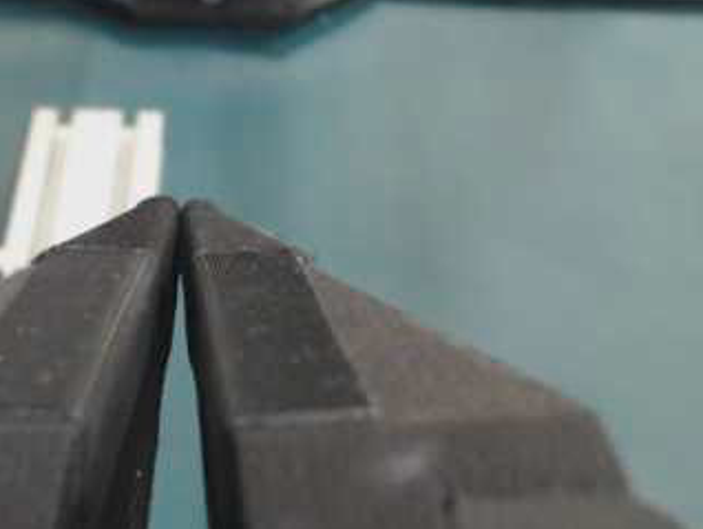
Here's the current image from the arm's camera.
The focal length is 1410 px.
I want to know how far pixel <332, 193> is from the camera. Measure in centimetres. Leave out the unit. 61
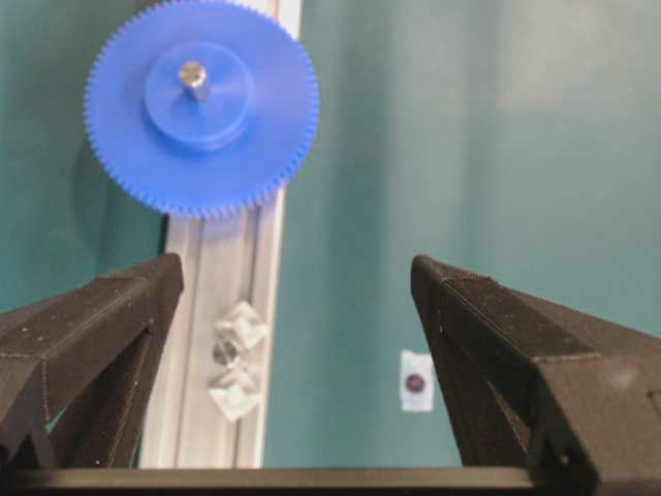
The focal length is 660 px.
I want to know how far pixel <144, 218> is from the camera. Measure in centimetres. Leave out the unit. 38
